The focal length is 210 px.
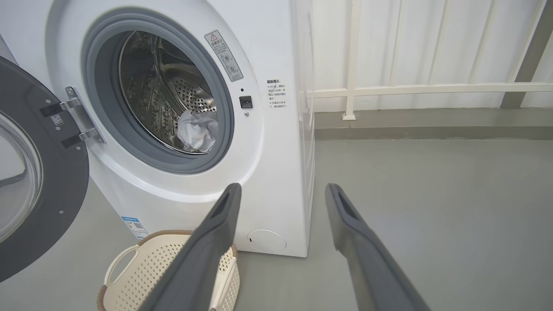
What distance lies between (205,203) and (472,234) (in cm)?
72.6

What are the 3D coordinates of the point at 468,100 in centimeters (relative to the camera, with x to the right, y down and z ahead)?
(99.4, -26.8, 104.7)

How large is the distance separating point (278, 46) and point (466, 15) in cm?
106.4

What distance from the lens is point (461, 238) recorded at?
1.827ft

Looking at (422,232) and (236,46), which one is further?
(422,232)

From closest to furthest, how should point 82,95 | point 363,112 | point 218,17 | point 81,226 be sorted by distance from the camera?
point 218,17 < point 82,95 < point 81,226 < point 363,112

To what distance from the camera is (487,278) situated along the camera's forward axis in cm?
45.8

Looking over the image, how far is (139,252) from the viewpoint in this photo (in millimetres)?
522

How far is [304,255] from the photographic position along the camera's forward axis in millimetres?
544

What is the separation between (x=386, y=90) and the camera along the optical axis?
1.033m

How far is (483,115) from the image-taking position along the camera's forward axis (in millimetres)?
1007

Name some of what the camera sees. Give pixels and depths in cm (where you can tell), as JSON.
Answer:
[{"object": "low kerb", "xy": [431, 129], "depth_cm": 98.9}, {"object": "open door", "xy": [34, 181]}, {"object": "white railing", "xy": [388, 90], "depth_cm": 103.0}]

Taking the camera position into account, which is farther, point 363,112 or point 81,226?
point 363,112

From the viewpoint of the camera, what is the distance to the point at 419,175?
2.648ft

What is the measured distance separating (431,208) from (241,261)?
608 millimetres

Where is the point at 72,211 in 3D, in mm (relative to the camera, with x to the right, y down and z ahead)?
(-445, 129, 451)

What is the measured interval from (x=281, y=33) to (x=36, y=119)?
0.479m

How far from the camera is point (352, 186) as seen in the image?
799 mm
